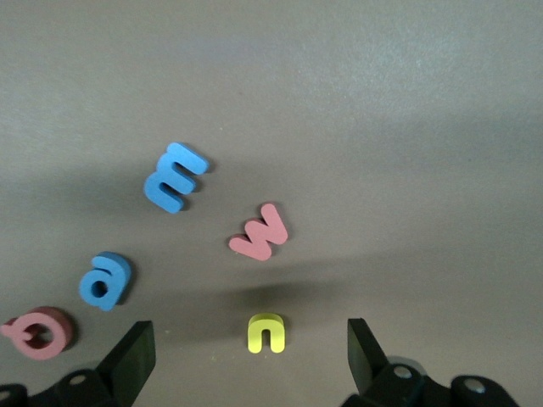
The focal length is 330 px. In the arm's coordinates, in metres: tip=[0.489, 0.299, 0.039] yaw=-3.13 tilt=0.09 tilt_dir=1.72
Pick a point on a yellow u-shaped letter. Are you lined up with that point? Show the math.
Yellow u-shaped letter: at (260, 322)
Going straight down, the gripper lands at: (254, 284)
Gap right in the image ~ 0.004 m
Gap up in the image ~ -0.022 m
Image right, in the arm's axes = (cos(yaw), sin(yaw)) = (cos(-3.13), sin(-3.13)) = (-1.000, -0.012)
Image up, in the arm's axes = (-sin(yaw), cos(yaw)) = (0.012, -1.000)
Move = gap right * image right + gap up * image up = 0.004 * (-1.000, -0.012) + (-0.022) * (0.012, -1.000) = (-0.004, 0.022) m
New position = tip + move = (0.489, 0.299) + (-0.004, 0.022) = (0.485, 0.321) m
Length of the move = sqrt((-0.004)**2 + 0.022**2) = 0.022 m
Lined up (within 0.02 m)? 0.022 >= 0.02, so no
